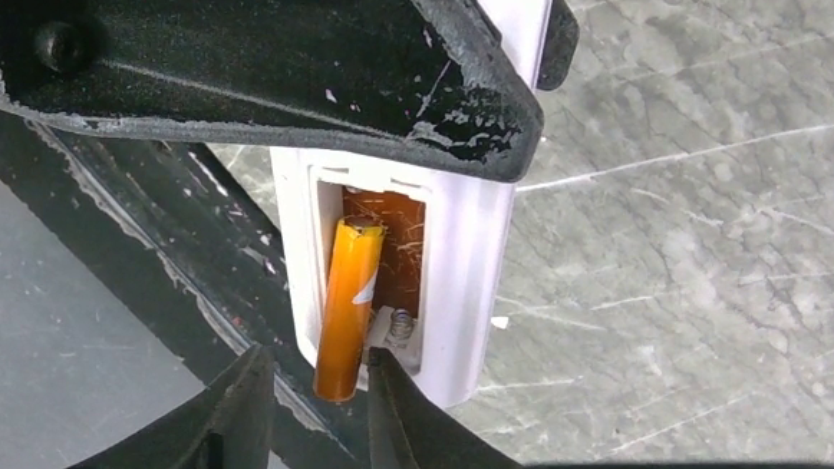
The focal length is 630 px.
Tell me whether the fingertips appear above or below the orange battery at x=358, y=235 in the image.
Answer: below
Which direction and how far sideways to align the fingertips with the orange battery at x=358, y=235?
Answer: 0.9 centimetres to the right
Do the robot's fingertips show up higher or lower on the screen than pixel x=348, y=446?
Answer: higher
